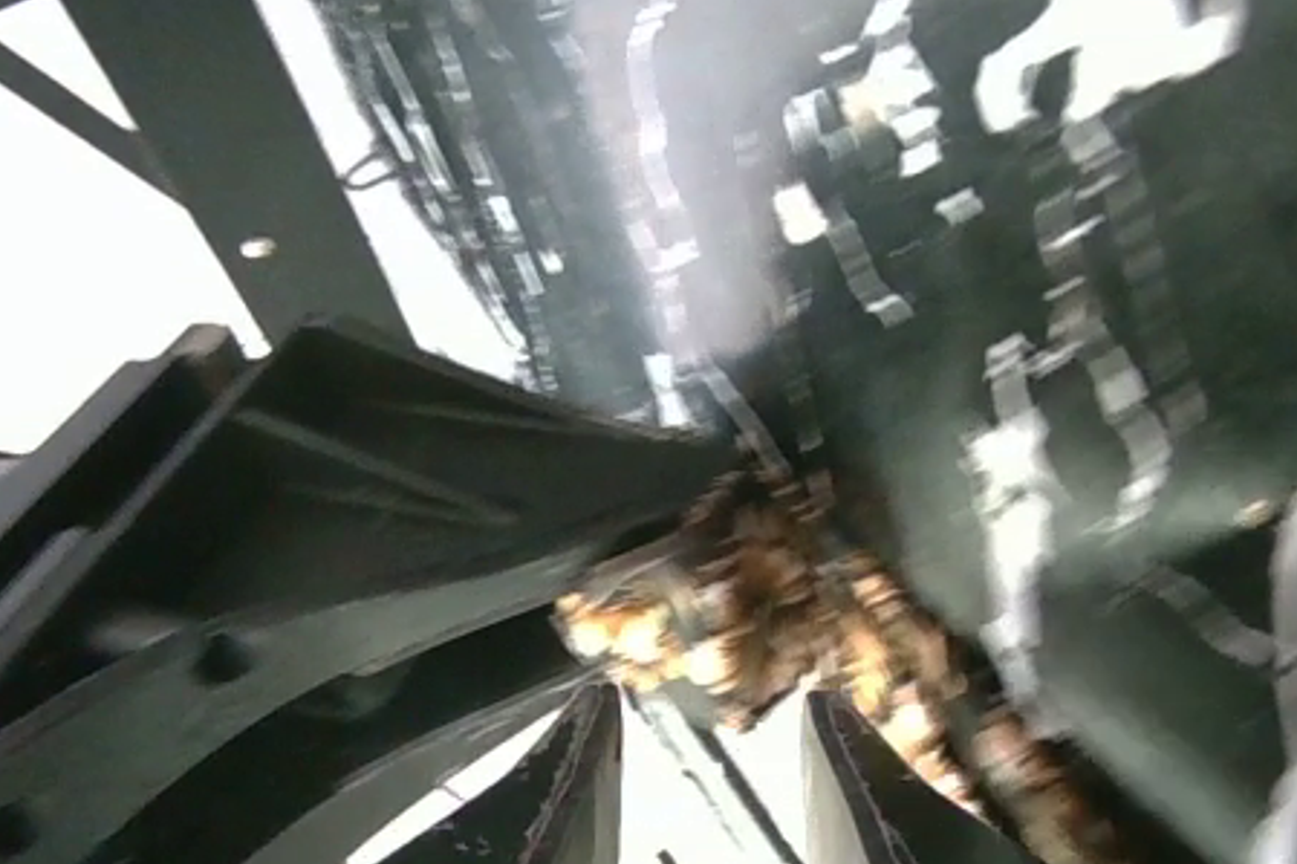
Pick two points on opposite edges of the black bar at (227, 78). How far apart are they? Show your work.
Real size ≈ 4.7 cm
Endpoints: (139, 128), (275, 52)
Size in pixels = √((275 - 139)² + (128 - 52)²) = 156 px
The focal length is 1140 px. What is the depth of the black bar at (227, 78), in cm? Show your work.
Depth = focal length × real size / size in pixels = 1140 × 4.7 / 156 = 34.3 cm
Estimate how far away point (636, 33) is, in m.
0.135
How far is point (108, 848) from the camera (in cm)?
17.4
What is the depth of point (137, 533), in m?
0.166
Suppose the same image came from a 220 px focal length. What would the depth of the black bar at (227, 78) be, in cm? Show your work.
Depth = focal length × real size / size in pixels = 220 × 4.7 / 156 = 6.6 cm
